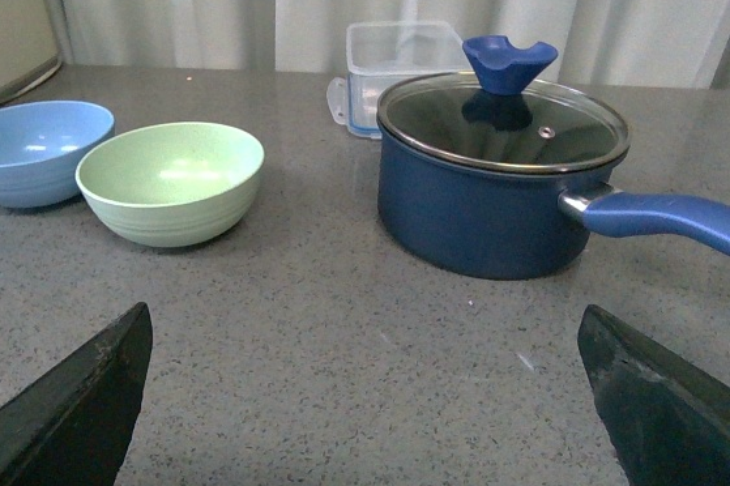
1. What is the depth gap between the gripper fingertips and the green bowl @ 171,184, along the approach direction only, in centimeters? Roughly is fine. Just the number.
31
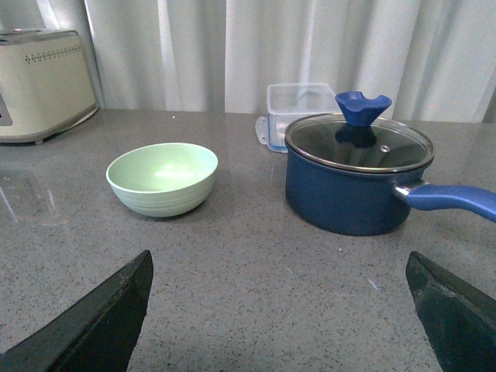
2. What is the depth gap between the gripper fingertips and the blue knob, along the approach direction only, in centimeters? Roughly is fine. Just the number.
26
